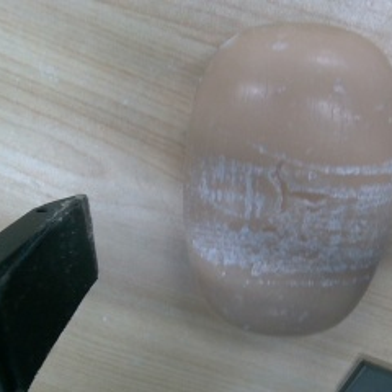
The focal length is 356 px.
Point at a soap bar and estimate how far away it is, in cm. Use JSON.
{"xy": [292, 175], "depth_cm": 7.4}
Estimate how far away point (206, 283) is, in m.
0.09
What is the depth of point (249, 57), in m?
0.07
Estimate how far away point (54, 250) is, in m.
0.07
